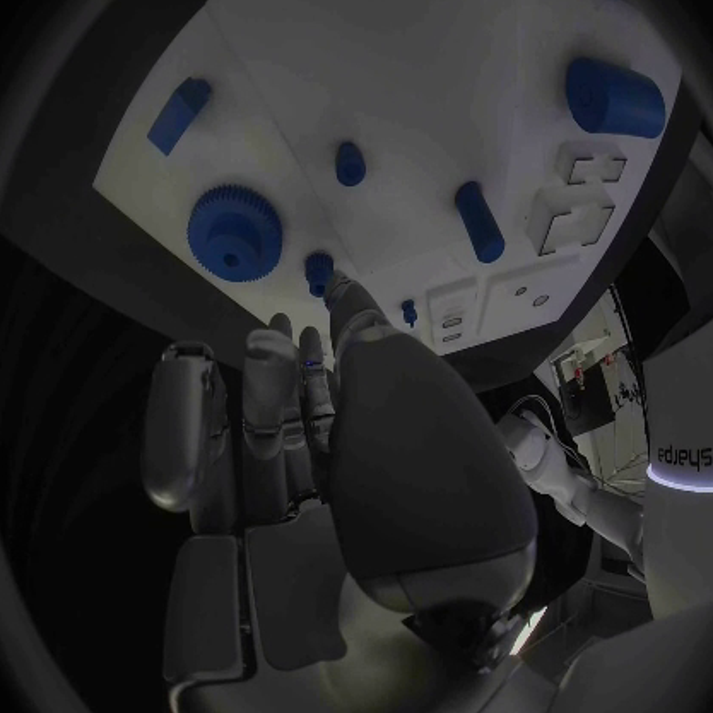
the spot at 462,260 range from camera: 7.1 inches
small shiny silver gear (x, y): No small shiny silver gear visible
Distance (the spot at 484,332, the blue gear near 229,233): 12.3 inches
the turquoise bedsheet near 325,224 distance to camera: No turquoise bedsheet visible
